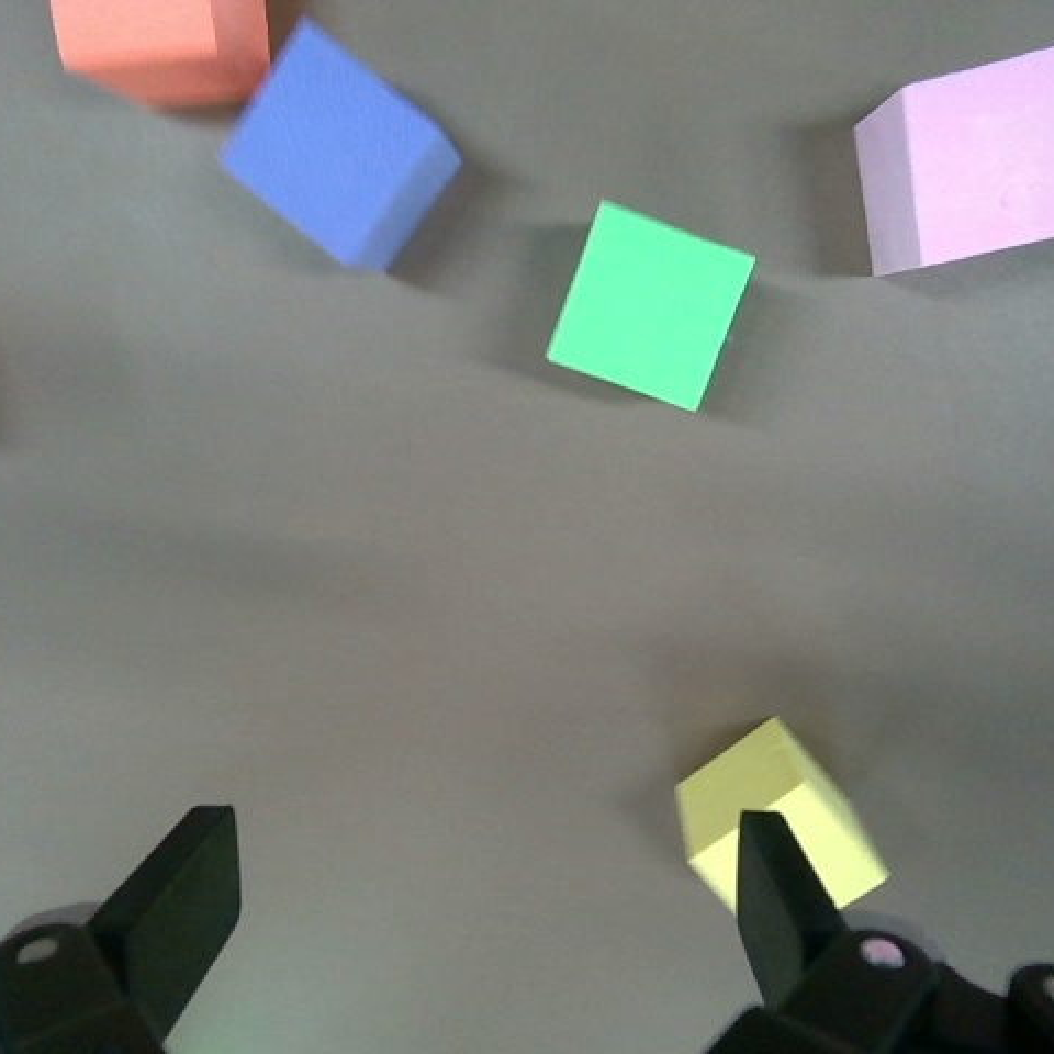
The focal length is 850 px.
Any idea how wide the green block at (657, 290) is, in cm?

6.0

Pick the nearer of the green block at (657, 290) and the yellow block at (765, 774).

green block

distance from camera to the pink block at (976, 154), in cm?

29.8

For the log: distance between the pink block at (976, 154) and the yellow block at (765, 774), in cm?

26.2

